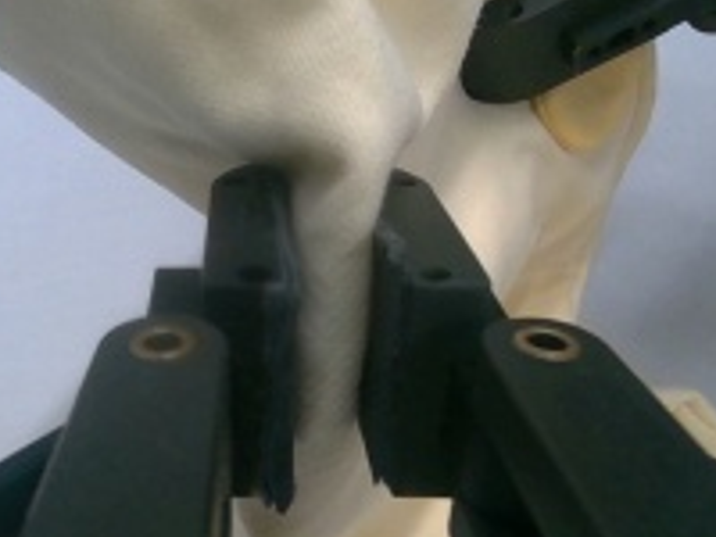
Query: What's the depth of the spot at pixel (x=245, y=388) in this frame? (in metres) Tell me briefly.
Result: From the viewpoint of this photo, the spot at pixel (x=245, y=388) is 0.086 m away.
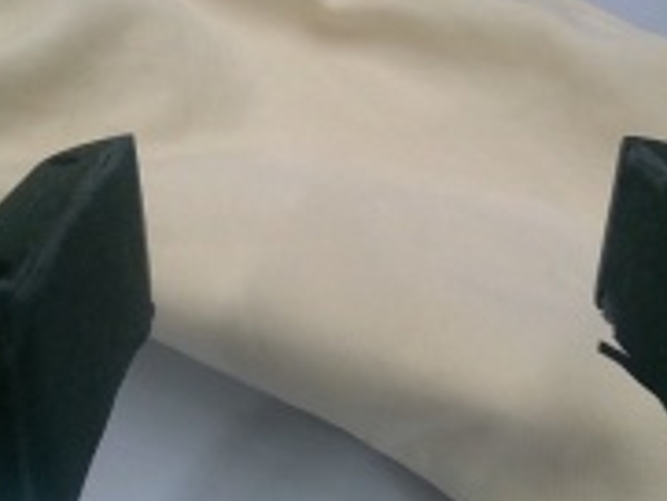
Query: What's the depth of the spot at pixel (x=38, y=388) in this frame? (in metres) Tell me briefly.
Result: From the viewpoint of this photo, the spot at pixel (x=38, y=388) is 0.079 m away.
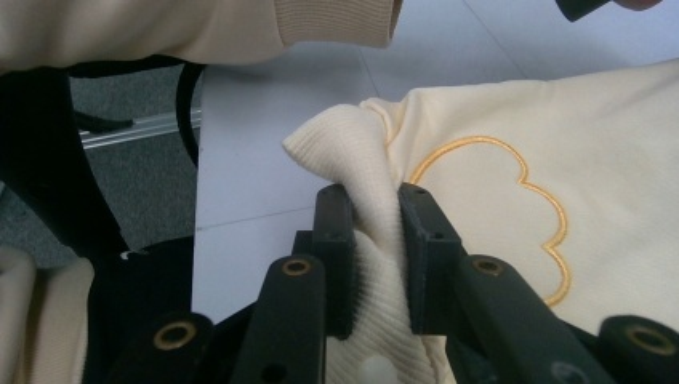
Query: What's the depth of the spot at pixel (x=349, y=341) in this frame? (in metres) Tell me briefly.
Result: From the viewpoint of this photo, the spot at pixel (x=349, y=341) is 0.075 m away.
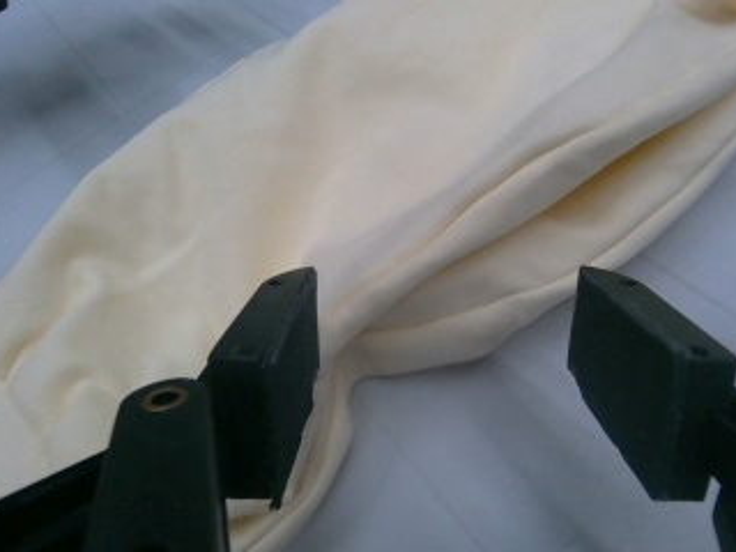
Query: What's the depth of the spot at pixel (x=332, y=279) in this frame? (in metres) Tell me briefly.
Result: From the viewpoint of this photo, the spot at pixel (x=332, y=279) is 0.122 m away.
